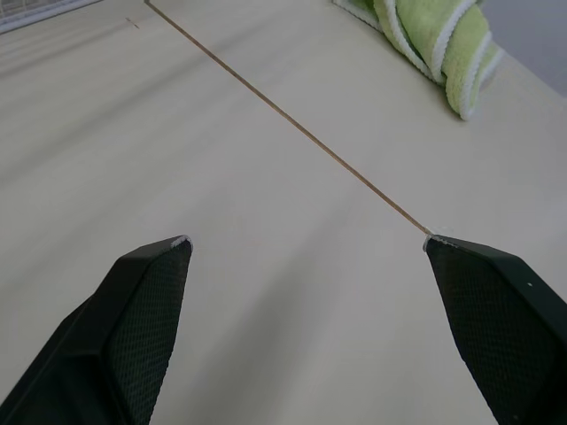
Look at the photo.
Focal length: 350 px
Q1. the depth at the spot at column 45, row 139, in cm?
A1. 15.9 cm

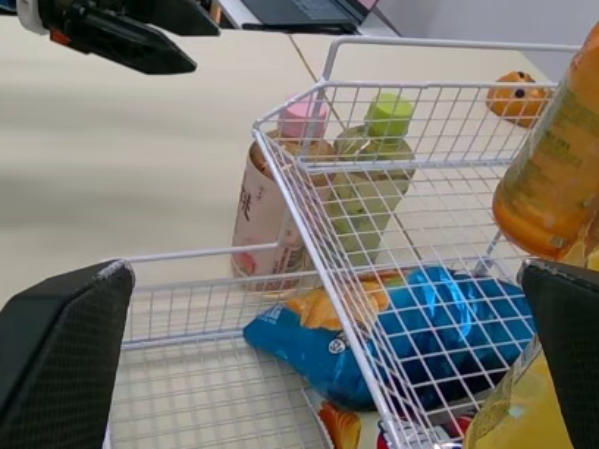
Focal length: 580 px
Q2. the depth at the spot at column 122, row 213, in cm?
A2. 44.6 cm

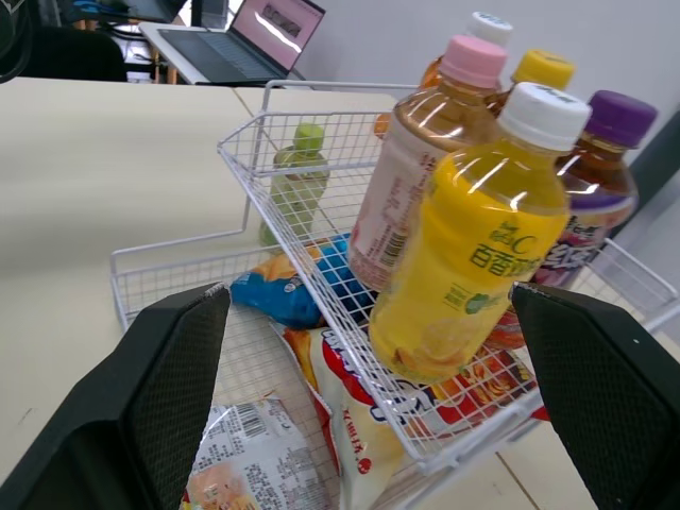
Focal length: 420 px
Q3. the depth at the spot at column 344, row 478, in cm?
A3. 27.5 cm

